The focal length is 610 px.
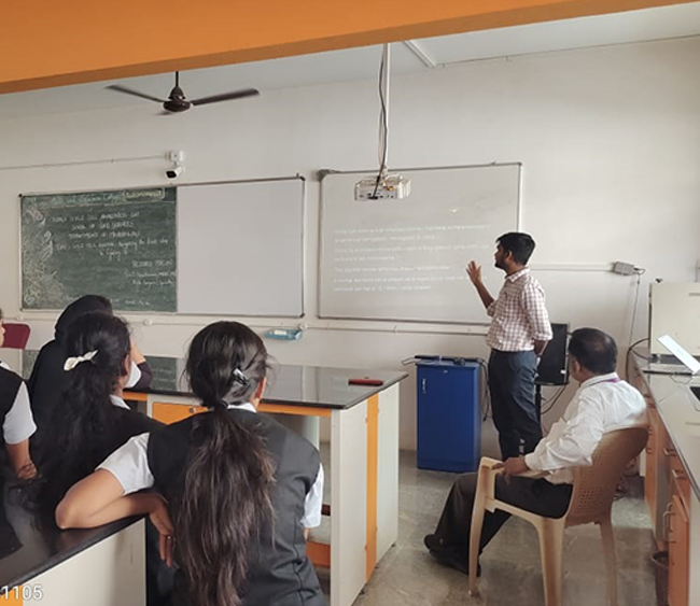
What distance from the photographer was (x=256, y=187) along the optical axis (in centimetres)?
508

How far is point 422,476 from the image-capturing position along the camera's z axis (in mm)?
4215

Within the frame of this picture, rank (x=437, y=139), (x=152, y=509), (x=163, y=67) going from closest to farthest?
(x=152, y=509) < (x=163, y=67) < (x=437, y=139)

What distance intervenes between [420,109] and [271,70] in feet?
3.81

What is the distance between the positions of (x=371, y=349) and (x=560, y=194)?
182 centimetres

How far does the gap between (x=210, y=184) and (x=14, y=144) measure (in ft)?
7.33

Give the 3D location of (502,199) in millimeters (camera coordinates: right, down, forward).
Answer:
(1105, -750, 4422)

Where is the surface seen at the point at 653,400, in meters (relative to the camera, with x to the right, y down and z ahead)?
(1.33, 0.43, 2.67)

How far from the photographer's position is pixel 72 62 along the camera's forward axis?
220 centimetres

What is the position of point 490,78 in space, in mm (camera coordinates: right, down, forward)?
(1026, -1643, 4449)

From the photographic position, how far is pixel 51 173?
5.79 m

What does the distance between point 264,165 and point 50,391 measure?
3354mm

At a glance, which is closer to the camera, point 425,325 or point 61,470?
point 61,470

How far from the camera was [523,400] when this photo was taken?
3770 millimetres

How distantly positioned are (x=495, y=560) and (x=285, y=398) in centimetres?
132

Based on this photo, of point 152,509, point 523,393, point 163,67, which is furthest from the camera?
point 523,393

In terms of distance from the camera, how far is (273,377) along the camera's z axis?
270 centimetres

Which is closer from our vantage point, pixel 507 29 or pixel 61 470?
pixel 61 470

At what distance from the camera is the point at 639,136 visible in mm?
4141

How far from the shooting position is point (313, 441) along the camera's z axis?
3.00 metres

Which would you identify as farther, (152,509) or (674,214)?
(674,214)

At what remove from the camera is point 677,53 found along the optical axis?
4031 millimetres

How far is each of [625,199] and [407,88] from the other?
1.79m
